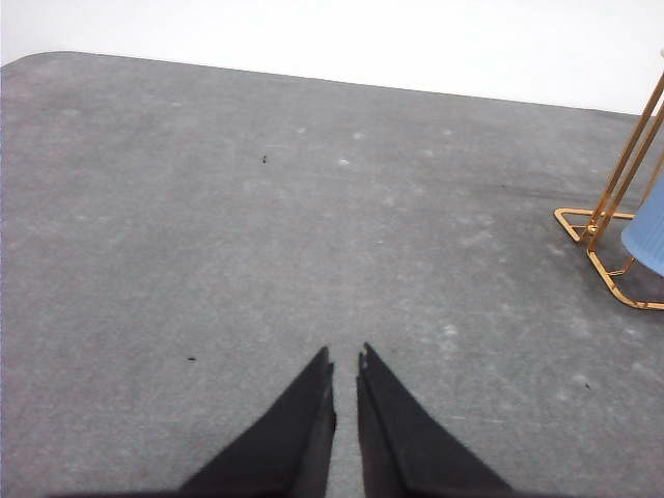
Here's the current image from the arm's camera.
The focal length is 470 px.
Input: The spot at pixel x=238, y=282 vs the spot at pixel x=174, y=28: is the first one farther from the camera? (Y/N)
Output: N
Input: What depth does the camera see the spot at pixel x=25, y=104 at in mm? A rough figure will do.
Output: 506
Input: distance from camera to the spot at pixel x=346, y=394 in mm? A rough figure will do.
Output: 244
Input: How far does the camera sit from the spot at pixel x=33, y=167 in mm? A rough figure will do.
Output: 397
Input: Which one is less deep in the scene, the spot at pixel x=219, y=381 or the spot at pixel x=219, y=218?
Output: spot at pixel x=219, y=381
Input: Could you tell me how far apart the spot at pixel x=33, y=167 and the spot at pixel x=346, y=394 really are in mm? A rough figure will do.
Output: 335
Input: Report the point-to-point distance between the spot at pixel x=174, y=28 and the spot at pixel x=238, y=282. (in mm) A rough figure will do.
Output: 511
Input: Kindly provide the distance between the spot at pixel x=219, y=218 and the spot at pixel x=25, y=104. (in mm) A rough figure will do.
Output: 312
